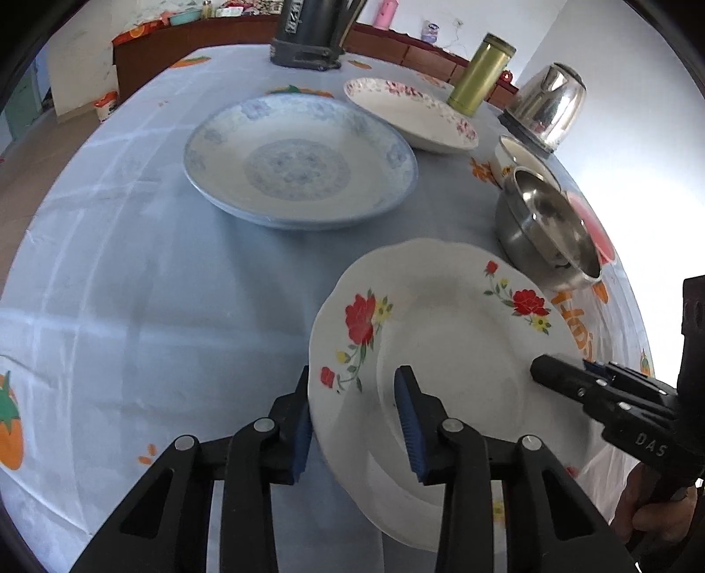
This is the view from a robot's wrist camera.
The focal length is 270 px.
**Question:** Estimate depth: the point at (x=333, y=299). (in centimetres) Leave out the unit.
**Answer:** 11.9

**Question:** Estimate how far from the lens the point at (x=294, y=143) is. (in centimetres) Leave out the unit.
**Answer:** 20.2

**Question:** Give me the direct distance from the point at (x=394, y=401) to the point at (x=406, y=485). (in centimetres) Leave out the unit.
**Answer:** 4.5

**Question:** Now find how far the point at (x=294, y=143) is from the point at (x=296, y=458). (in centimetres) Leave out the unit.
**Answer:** 23.0

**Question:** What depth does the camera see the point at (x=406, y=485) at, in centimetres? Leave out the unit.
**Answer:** 9.6

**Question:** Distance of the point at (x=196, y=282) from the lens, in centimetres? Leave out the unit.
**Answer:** 13.7

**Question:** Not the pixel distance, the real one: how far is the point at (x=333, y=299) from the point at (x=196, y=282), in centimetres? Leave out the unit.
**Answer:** 8.5

